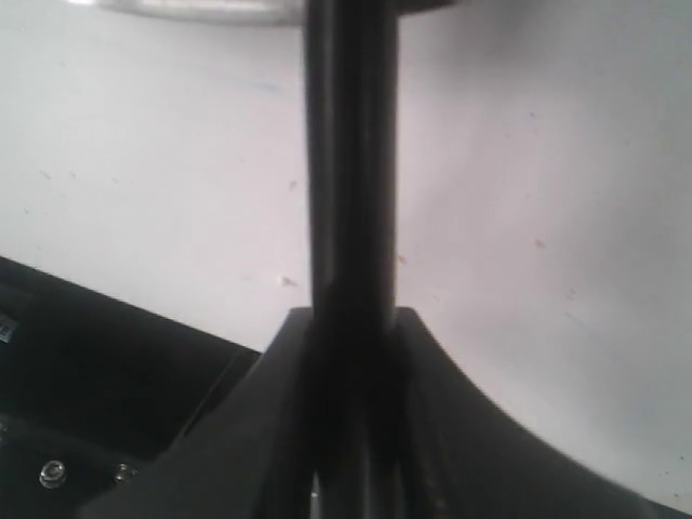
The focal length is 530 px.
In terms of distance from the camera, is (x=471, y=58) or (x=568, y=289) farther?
(x=568, y=289)

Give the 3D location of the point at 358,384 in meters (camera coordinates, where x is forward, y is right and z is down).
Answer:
(0.098, 0.003, 0.027)

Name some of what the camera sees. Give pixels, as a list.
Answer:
- knife (349, 163)

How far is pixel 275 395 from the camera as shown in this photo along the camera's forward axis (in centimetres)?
8.1

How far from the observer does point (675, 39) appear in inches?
4.02

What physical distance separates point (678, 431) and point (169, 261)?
0.171 m

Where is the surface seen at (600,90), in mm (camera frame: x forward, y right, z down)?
(110, 52, -30)

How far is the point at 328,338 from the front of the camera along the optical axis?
9.9 centimetres

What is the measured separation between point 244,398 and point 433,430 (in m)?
0.029

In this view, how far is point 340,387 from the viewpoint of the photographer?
0.099 metres

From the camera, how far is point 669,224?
0.416 feet

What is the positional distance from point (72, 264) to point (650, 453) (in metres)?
0.202

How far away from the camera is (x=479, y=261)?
143 mm

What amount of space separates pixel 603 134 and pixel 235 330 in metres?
0.125

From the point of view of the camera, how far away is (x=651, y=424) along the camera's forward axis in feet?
0.568

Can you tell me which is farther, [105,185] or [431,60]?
[105,185]

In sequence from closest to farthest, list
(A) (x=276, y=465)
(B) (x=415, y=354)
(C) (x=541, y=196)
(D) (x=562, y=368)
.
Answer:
(A) (x=276, y=465) → (B) (x=415, y=354) → (C) (x=541, y=196) → (D) (x=562, y=368)

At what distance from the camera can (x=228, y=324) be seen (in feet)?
0.586
